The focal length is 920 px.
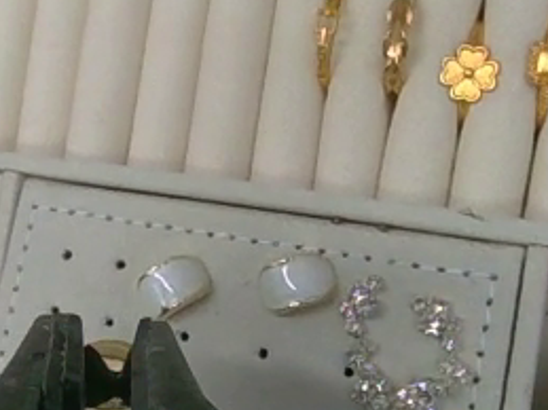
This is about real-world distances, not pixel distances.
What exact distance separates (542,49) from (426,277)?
46mm

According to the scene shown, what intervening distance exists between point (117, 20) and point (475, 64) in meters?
0.075

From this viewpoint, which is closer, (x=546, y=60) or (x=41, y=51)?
(x=546, y=60)

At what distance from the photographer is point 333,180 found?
0.595 feet

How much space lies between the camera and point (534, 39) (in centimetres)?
17.6

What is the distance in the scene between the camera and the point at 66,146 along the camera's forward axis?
197 millimetres

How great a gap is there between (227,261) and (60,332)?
0.168 ft

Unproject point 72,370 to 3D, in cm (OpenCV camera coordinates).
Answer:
(-2.6, 2.1, 11.4)

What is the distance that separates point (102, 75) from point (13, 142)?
27 mm

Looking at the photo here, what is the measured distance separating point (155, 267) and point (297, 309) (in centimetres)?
2.9

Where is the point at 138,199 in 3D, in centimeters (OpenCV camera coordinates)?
(-2.8, -0.1, 18.6)

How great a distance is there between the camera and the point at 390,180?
0.179m

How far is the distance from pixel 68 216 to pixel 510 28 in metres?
0.093

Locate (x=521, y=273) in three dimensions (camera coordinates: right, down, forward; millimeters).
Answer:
(42, 12, 165)

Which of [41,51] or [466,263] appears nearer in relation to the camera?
[466,263]

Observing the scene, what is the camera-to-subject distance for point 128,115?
19.6 cm

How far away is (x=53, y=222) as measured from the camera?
18.9cm

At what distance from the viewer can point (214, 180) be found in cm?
18.0

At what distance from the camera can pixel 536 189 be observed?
0.568 ft

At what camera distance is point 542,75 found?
0.172 meters
